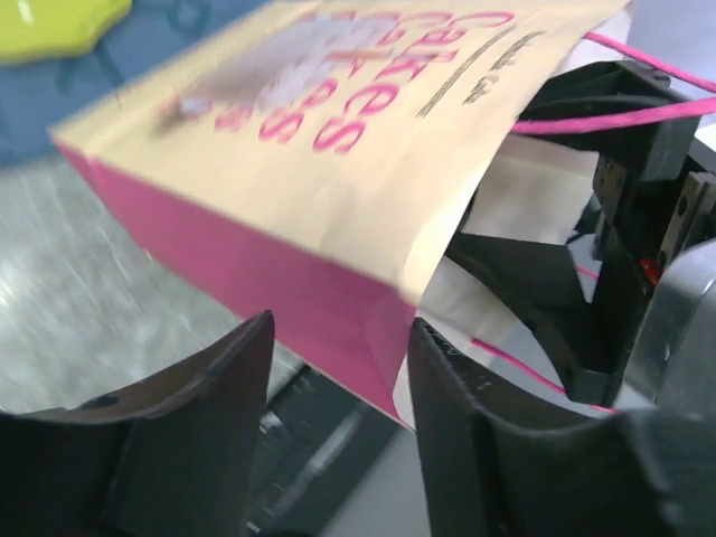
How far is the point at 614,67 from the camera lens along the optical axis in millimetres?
185

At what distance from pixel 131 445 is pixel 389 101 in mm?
149

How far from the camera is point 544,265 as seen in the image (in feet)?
0.748

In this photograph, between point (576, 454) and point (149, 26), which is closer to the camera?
point (576, 454)

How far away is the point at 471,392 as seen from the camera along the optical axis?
83 millimetres

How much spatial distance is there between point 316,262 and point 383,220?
28mm

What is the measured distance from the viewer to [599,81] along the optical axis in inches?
7.18

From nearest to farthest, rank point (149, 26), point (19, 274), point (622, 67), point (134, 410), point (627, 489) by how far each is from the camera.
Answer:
point (627, 489), point (134, 410), point (622, 67), point (19, 274), point (149, 26)

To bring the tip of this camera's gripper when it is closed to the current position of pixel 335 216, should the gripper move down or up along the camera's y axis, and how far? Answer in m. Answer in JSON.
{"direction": "up", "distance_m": 0.036}

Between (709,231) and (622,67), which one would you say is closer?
(709,231)

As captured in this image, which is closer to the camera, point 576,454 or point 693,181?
point 576,454

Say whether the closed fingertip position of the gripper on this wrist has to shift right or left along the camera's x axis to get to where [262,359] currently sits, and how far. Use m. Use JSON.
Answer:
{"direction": "left", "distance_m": 0.021}

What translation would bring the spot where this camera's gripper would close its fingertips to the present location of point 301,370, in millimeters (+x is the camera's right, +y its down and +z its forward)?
(-45, 75, 259)

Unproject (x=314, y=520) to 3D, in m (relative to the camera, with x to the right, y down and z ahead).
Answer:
(-0.038, 0.228, 0.398)

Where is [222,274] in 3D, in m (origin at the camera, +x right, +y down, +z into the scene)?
(-0.066, 0.002, 0.215)

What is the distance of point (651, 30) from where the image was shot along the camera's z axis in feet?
1.922

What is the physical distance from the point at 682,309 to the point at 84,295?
362 mm

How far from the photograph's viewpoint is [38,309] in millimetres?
313

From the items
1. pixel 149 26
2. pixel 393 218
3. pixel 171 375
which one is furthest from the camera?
pixel 149 26

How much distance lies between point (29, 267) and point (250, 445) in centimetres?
29.1

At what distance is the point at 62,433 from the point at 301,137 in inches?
5.95

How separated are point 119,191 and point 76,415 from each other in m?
0.206

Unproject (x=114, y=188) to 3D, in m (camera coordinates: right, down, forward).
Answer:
(-0.132, -0.045, 0.238)

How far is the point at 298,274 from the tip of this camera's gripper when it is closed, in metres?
0.025

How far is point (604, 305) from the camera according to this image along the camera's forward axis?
0.186m

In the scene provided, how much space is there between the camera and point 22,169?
1.032ft

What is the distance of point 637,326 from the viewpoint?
15.3cm
